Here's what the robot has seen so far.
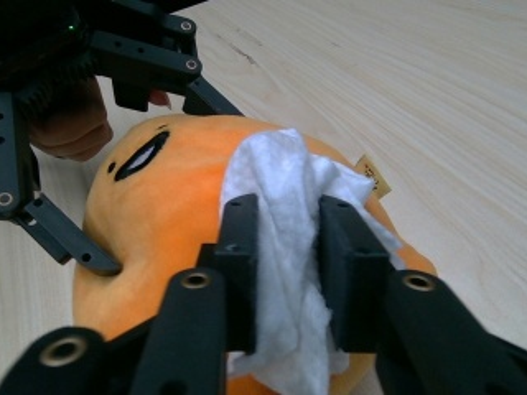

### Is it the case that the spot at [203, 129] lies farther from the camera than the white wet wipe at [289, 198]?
yes

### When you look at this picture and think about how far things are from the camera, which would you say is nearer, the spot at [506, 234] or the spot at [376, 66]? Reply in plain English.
The spot at [506, 234] is closer to the camera.

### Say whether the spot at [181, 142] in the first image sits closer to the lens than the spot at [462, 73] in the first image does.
yes

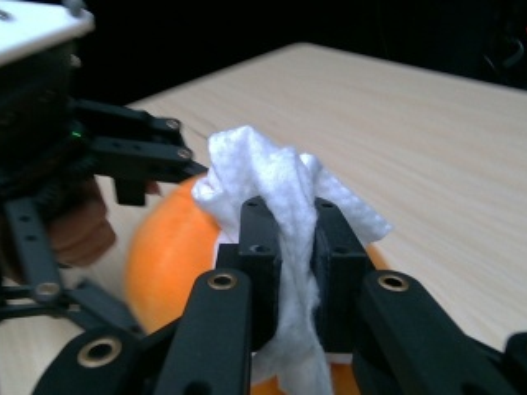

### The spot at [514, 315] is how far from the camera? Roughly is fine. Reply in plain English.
The spot at [514, 315] sits about 22 cm away.

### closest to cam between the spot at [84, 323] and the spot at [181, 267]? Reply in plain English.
The spot at [181, 267] is nearer.

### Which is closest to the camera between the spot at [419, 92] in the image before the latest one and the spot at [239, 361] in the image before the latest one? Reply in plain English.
The spot at [239, 361] in the image before the latest one, by the look of it.

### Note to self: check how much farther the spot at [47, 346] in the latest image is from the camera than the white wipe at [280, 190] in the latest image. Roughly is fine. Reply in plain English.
14 cm, approximately.

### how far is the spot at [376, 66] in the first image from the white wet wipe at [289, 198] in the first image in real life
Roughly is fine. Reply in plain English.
Around 28 cm.

